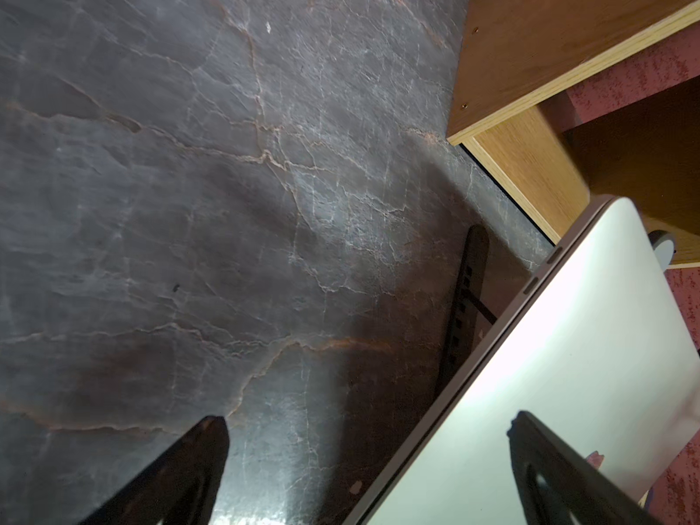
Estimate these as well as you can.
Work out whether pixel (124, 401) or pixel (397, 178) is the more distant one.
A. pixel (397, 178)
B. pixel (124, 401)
A.
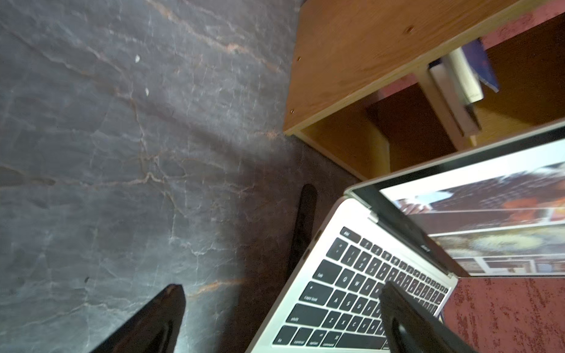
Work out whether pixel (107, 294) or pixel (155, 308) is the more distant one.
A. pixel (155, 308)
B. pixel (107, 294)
B.
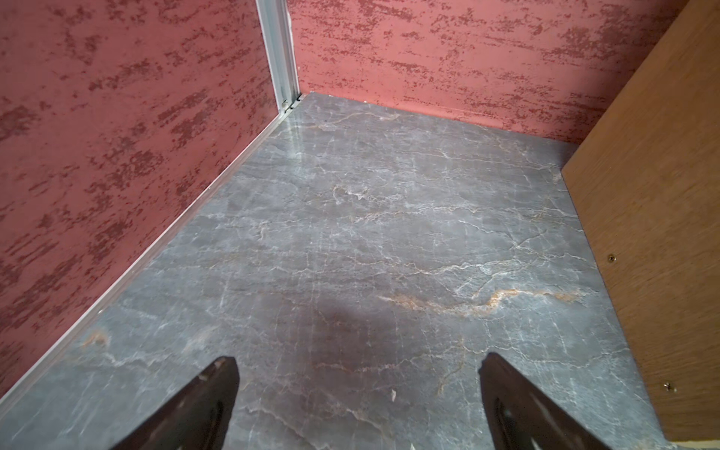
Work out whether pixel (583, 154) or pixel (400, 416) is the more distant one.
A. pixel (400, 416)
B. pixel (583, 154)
B.
